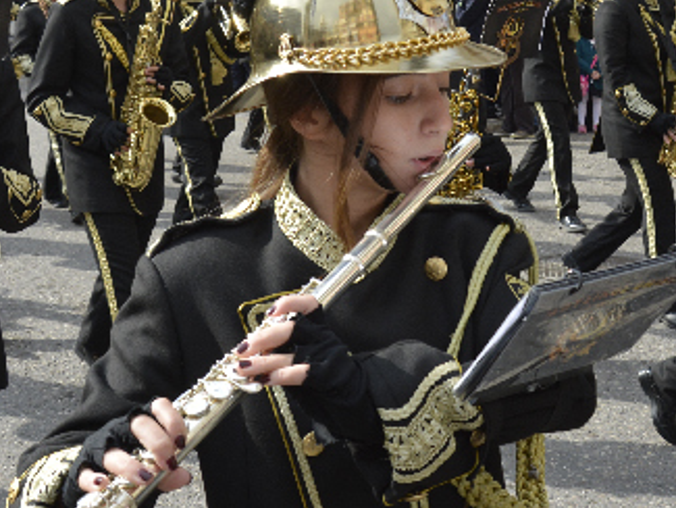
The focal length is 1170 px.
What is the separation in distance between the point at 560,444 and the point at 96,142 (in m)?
2.57

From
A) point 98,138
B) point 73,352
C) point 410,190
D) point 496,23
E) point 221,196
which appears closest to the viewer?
point 410,190

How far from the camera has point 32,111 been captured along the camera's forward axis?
5767 millimetres

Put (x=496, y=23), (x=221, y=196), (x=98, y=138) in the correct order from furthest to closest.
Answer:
(x=221, y=196) → (x=496, y=23) → (x=98, y=138)

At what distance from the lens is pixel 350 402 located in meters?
1.56

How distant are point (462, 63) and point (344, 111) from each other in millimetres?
206

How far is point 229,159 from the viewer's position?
13.5 meters

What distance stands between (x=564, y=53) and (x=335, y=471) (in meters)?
8.32

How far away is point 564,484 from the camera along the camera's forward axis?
4.89 metres

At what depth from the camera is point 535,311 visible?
140 centimetres

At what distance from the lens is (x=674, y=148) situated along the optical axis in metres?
6.69

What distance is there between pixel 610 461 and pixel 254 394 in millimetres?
3584

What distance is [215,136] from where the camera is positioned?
29.6ft

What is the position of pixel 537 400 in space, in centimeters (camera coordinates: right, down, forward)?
(28, 21, 167)

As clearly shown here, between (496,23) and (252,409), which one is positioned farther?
(496,23)

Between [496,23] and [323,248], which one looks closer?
[323,248]

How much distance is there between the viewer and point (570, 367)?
162 cm

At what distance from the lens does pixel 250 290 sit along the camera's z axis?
6.11 feet

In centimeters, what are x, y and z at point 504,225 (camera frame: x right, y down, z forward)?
(27, -5, 189)

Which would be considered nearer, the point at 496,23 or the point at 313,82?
the point at 313,82

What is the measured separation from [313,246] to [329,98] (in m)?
0.23

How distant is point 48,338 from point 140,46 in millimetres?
2025

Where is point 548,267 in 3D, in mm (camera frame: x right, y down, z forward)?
(363, 23, 2010)
